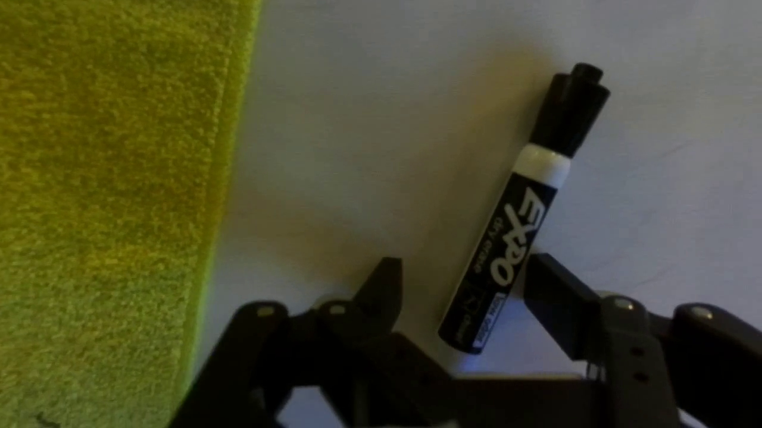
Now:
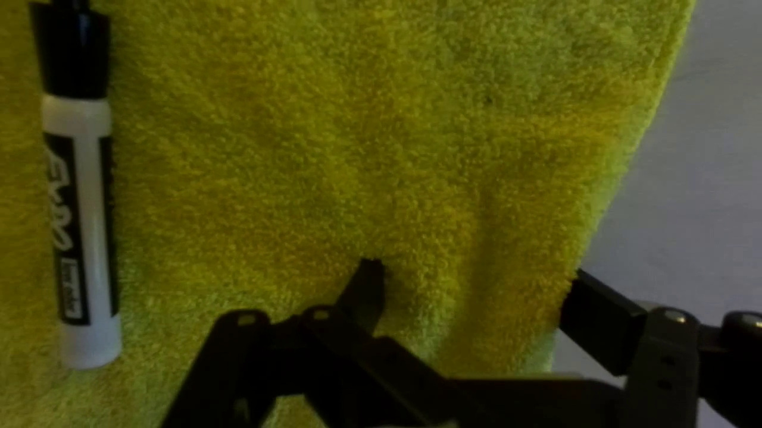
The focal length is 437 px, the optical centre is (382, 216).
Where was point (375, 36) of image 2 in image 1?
out of view
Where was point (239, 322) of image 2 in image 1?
on the gripper
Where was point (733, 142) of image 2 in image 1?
[380, 79]
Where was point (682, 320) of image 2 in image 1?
on the gripper
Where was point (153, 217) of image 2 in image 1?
out of view
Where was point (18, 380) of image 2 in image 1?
out of view
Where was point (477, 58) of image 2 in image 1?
out of view
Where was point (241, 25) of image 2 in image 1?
out of view
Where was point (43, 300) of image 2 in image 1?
out of view
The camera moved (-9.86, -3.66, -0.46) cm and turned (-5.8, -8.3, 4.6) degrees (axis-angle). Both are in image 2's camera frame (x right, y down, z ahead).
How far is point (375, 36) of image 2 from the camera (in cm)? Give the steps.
In image 1: out of view, so can't triangulate
Estimated depth ≈ 12.5 cm
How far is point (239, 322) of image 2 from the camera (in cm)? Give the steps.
In image 1: it moves with the camera, so can't triangulate
Estimated depth ≈ 11.1 cm
